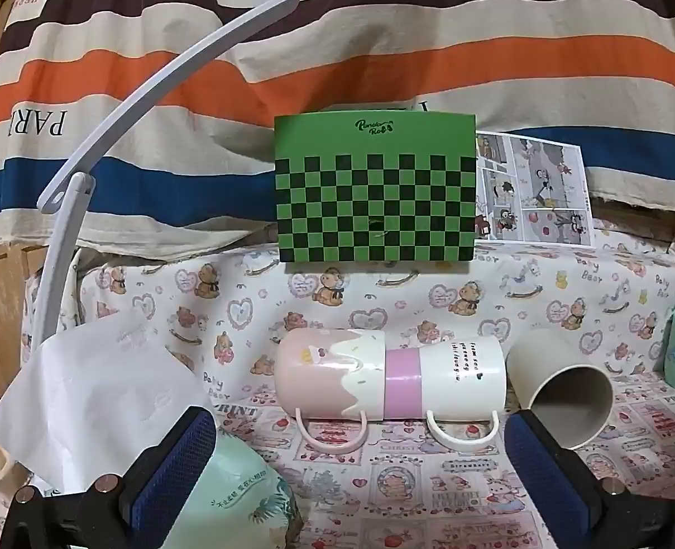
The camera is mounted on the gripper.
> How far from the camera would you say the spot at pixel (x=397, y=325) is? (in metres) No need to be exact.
I'd estimate 0.33 metres.
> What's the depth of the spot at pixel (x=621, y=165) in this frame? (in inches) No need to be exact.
The depth is 14 inches.
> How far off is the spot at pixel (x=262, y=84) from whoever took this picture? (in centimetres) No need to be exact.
The depth is 34 centimetres.
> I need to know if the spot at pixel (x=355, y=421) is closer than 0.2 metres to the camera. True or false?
False
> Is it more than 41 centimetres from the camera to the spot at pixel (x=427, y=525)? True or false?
False
